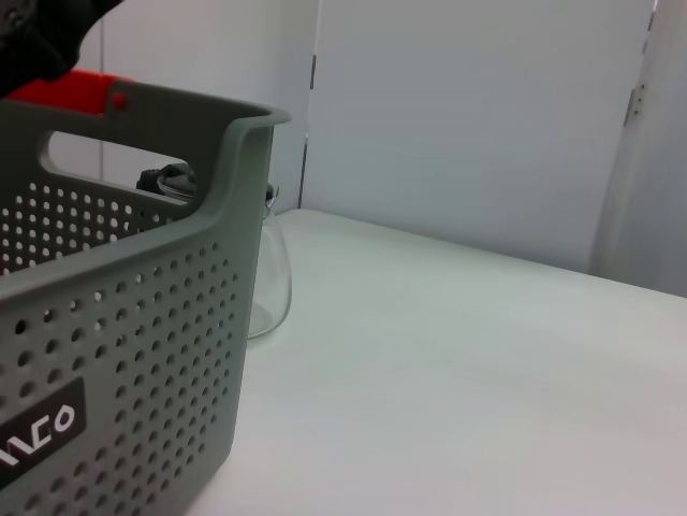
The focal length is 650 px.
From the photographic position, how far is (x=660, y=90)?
77.2cm

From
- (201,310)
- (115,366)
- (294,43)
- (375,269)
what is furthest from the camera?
(294,43)

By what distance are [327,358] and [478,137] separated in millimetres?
458

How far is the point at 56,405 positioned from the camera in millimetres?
211

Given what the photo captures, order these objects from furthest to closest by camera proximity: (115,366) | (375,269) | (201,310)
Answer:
1. (375,269)
2. (201,310)
3. (115,366)

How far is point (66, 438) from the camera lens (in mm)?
219

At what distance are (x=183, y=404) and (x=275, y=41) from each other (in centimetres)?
60.7

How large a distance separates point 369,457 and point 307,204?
0.60m

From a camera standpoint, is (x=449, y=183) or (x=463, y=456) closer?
(x=463, y=456)

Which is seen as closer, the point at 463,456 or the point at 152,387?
the point at 152,387

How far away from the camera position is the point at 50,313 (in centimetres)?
19.9

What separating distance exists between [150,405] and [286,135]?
0.65m

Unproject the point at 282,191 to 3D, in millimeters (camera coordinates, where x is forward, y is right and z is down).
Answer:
(905, -75, -97)

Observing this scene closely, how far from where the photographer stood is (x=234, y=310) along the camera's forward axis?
12.36 inches

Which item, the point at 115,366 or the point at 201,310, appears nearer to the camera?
the point at 115,366

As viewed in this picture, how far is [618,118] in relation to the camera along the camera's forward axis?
2.591 feet

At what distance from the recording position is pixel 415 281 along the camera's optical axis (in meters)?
0.70

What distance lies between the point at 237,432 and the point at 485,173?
56.8cm

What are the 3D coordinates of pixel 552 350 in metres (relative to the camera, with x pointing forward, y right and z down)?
(0.569, 0.186, 0.077)

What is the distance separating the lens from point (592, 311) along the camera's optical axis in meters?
0.68

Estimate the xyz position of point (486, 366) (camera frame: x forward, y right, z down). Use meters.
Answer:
(0.525, 0.120, 0.083)

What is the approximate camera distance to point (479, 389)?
486 mm

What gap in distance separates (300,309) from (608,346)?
0.28m
